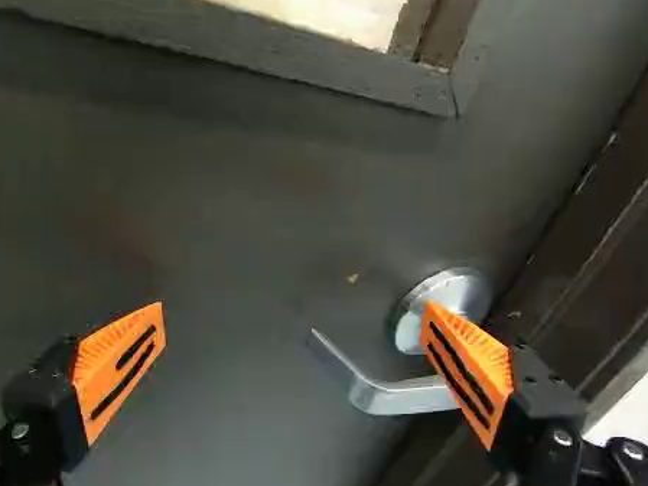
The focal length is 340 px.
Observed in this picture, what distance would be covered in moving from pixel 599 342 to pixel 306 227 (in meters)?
0.221

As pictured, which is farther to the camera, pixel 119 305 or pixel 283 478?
pixel 283 478

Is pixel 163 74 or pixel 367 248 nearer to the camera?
pixel 163 74

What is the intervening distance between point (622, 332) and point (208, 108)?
0.292 metres

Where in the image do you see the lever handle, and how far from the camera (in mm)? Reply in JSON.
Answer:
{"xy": [386, 397], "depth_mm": 201}

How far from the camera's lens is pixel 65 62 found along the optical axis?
0.380ft

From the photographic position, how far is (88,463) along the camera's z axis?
236mm

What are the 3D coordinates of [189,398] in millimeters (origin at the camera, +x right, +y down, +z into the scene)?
(-96, 111, 240)

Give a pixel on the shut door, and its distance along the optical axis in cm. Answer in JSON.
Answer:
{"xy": [100, 188], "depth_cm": 14.4}

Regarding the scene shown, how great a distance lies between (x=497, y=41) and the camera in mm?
183

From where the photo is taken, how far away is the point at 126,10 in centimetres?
11.0

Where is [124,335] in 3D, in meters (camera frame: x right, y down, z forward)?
(-0.086, 0.040, 0.141)

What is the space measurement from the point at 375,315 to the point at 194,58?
205 mm

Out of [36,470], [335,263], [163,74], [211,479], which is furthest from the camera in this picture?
[211,479]

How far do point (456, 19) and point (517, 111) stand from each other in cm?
7.3

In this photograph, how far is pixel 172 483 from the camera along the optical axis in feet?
0.945

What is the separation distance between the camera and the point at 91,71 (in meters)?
0.121

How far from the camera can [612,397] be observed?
0.271 metres

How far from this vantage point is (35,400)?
0.095 m
